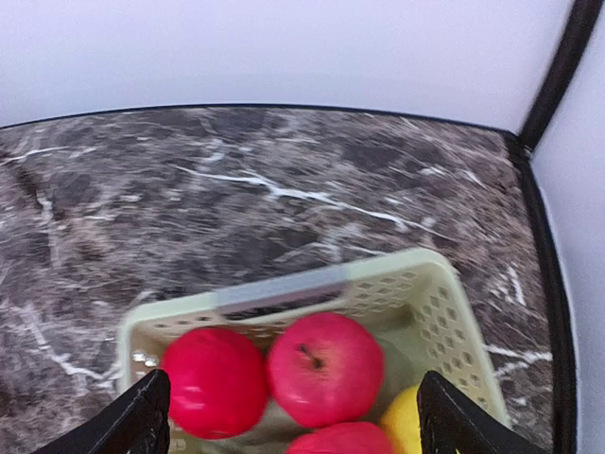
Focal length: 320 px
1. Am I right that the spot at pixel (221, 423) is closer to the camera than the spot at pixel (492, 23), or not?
yes
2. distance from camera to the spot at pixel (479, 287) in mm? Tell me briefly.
Approximately 259 millimeters.
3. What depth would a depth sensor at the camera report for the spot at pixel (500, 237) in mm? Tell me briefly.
284 millimeters from the camera.
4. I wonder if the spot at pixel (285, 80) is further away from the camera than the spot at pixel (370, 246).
yes
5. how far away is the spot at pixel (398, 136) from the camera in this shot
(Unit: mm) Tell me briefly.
373 millimeters or so.
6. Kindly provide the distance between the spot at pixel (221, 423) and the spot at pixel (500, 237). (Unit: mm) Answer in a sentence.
It's about 299 millimeters.
